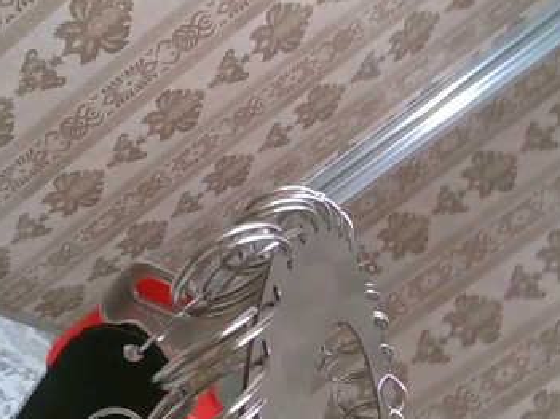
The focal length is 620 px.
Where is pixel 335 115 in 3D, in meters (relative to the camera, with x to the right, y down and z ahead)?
(0.069, -0.117, 0.802)

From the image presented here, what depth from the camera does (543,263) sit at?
30.26 inches

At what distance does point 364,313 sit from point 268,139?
61.3 cm

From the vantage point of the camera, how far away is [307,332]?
11.4 cm

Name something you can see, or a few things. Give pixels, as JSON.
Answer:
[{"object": "keyring", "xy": [307, 303]}, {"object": "black key", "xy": [72, 405]}]

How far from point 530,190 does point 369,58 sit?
0.266 meters

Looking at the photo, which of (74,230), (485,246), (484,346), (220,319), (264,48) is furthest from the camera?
(485,246)

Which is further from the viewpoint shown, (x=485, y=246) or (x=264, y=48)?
(x=485, y=246)

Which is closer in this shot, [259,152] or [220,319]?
[220,319]

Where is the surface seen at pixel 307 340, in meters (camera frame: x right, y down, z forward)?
(0.005, 0.024, 0.113)

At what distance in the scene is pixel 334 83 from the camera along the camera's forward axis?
0.754m

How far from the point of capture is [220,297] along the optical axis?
0.100 meters

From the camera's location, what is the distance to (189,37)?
1.930 feet

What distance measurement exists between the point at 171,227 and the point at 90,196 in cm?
14.3

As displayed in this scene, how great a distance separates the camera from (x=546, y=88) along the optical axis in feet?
2.812

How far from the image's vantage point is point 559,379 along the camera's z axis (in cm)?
71.1

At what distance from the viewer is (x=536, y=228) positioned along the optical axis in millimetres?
788

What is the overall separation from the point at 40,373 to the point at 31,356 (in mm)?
24
